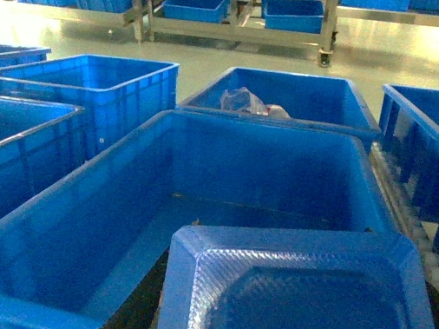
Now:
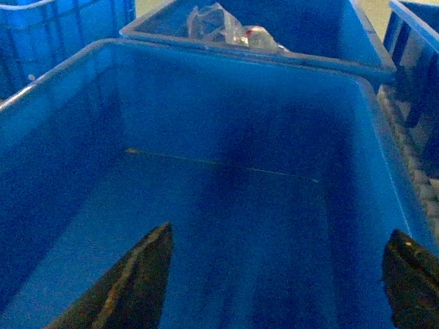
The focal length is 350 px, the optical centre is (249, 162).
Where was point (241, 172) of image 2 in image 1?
[264, 212]
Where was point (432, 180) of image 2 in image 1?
[423, 223]
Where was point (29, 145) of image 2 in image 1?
[121, 176]
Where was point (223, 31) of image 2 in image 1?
[249, 108]
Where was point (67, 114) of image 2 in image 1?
[142, 159]
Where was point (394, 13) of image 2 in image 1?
[386, 94]
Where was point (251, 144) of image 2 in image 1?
[271, 189]
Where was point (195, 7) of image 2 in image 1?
[226, 90]
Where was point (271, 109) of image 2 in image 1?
[287, 162]
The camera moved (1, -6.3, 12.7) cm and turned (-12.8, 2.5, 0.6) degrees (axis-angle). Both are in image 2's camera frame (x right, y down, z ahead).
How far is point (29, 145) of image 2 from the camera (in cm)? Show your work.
Match in image 1: (121, 176)
Lens distortion: small
With the camera's turn undone = (121, 176) rotated by (12.8, -2.5, -0.6) degrees = (101, 98)
Disparity in x = 101 - 29 = 72 px
Pixels from centre = 101 - 249 = -148 px
Depth = (focal length · move right - pixels from centre · move ahead) / disparity = (350 · 1 - (-148) · 12.7) / 72 = (350 - (-1879.6)) / 72 = 2229.6 / 72 = 31.0 cm
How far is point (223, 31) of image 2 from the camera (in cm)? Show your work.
Match in image 1: (249, 108)
Lens distortion: small
With the camera's turn undone = (249, 108) rotated by (12.8, -2.5, -0.6) degrees = (232, 24)
Disparity in x = 232 - 223 = 9 px, too small to triangulate
Estimated depth ≈ 61.2 cm
